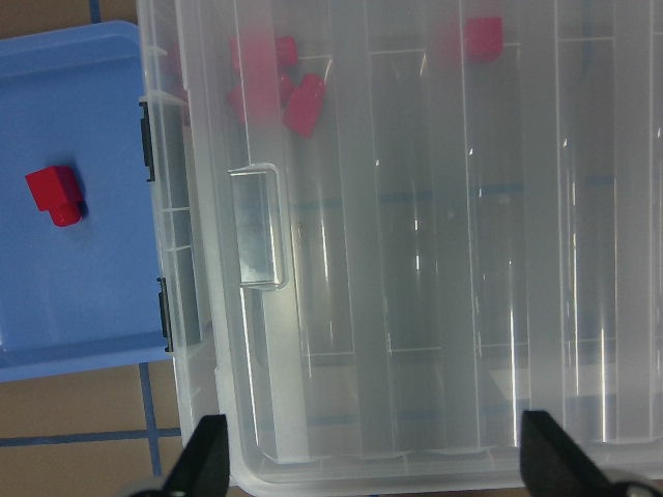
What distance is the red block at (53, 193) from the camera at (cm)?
I'd estimate 46.6 centimetres.
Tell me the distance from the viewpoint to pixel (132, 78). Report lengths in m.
Pixel (132, 78) sits about 0.479 metres away.
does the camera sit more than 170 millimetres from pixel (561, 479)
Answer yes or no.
no
